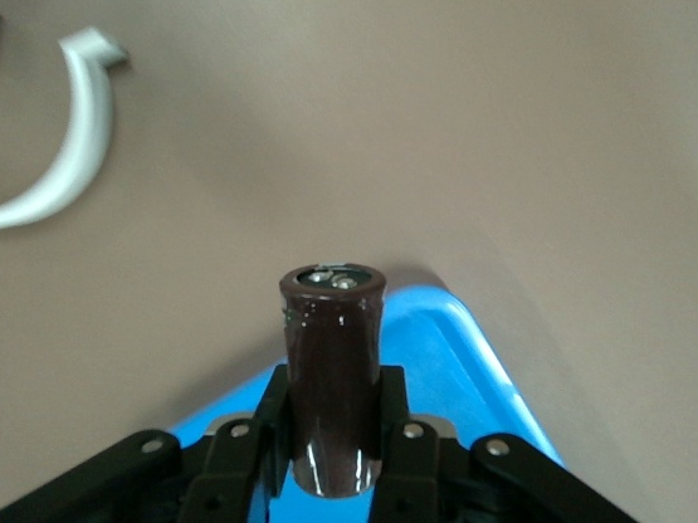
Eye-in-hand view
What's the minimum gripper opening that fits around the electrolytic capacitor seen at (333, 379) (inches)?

1.0

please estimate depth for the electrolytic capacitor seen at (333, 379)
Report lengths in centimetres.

13.0

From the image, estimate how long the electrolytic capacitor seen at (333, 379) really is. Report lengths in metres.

0.066

